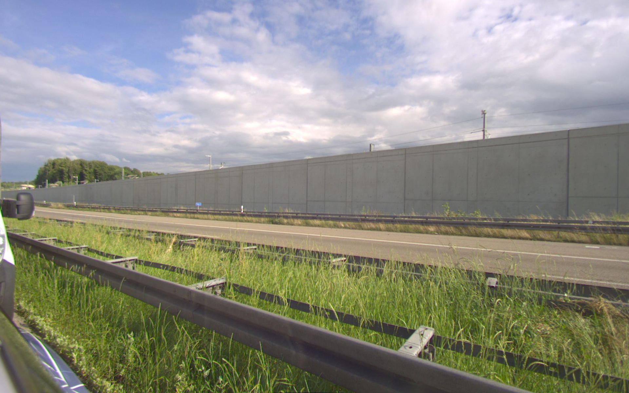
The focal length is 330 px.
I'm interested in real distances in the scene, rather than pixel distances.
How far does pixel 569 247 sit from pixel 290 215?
19066 millimetres

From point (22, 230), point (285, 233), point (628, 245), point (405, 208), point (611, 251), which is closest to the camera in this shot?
point (22, 230)

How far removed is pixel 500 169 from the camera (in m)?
21.3

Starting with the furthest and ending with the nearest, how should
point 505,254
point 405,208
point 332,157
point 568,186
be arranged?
point 332,157 > point 405,208 > point 568,186 > point 505,254

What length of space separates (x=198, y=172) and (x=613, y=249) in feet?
138

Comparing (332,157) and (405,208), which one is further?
(332,157)

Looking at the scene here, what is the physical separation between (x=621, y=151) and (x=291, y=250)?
1915 cm

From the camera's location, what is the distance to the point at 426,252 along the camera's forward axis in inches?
411

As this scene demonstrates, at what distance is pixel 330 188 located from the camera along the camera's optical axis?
3001 cm

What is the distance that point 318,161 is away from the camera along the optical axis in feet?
101

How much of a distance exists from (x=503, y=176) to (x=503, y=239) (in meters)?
7.75

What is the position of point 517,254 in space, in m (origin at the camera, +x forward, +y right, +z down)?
(10.21, 6.50, 1.80)

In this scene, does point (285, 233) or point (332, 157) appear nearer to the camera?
point (285, 233)

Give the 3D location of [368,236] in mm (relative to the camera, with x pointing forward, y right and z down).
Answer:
(16029, 2864, 1945)

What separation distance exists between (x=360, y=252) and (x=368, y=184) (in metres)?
17.5

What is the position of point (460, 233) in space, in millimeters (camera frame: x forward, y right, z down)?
(16749, 7753, 1927)

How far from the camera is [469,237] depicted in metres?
16.0

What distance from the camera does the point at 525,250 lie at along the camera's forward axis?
1115 cm

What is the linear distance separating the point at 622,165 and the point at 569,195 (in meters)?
2.74

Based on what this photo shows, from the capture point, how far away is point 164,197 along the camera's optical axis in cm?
5008

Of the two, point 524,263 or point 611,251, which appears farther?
point 611,251

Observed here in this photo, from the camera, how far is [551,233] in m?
14.6

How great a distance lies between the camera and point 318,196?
1211 inches
